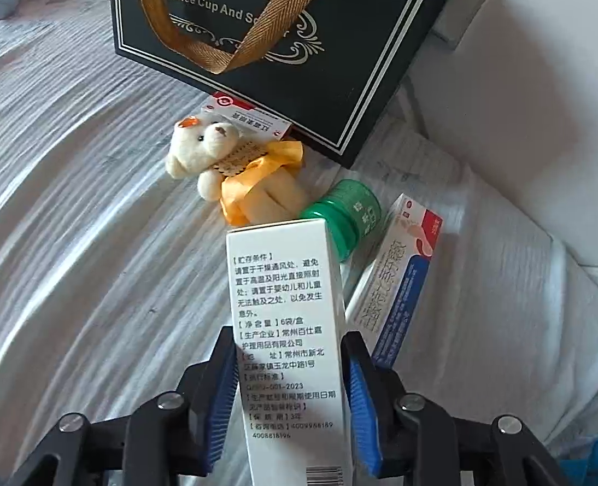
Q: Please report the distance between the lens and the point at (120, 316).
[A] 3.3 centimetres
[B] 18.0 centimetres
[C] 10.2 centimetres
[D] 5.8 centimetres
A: [B]
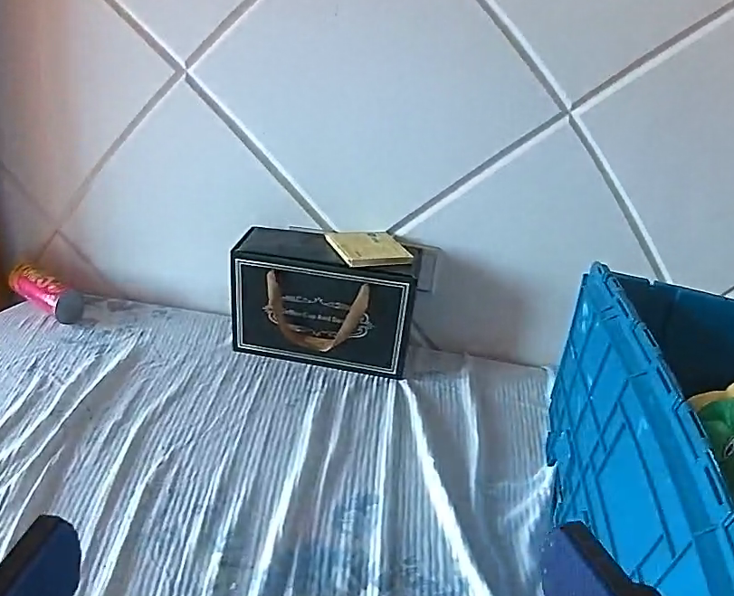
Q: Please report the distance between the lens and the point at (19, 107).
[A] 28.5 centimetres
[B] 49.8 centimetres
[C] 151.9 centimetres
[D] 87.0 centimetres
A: [D]
